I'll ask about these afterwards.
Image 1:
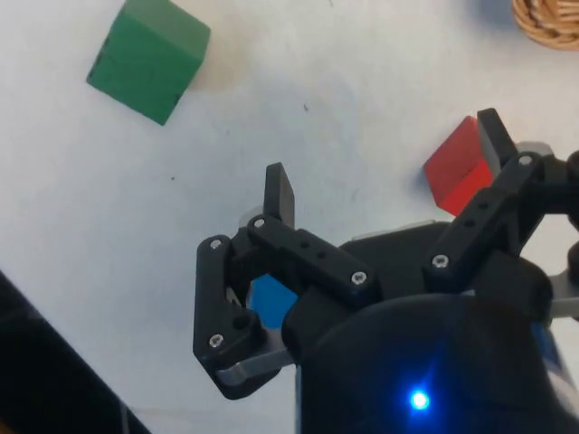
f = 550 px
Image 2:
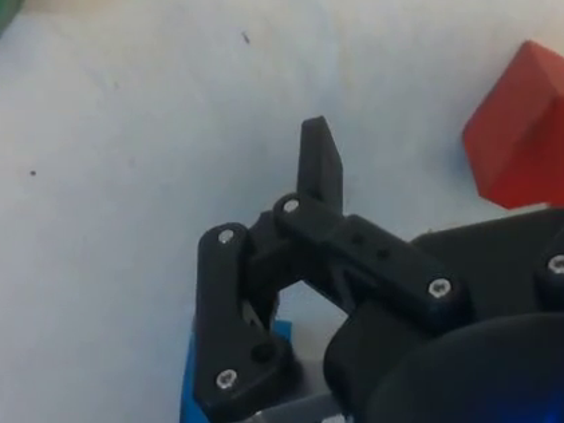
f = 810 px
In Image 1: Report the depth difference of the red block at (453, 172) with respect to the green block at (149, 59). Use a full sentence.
From the viewpoint, the red block at (453, 172) is farther than the green block at (149, 59) by approximately 2.5 inches.

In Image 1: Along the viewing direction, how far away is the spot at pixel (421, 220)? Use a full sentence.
The estimated depth of the spot at pixel (421, 220) from the camera is 17.2 inches.

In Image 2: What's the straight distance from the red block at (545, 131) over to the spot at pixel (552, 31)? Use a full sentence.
The direct distance between the red block at (545, 131) and the spot at pixel (552, 31) works out to 2.3 inches.

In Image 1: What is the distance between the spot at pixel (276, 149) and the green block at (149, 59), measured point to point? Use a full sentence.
distance from the spot at pixel (276, 149) to the green block at (149, 59) is roughly 4.7 inches

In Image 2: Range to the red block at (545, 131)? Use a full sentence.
The red block at (545, 131) appears at a camera distance of 11.1 inches.

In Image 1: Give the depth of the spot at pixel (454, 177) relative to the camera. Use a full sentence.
Measured from the camera, the spot at pixel (454, 177) is 14.1 inches away.

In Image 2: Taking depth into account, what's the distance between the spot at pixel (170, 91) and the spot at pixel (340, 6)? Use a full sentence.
Measured in 3D, the distance from the spot at pixel (170, 91) to the spot at pixel (340, 6) is 3.1 inches.

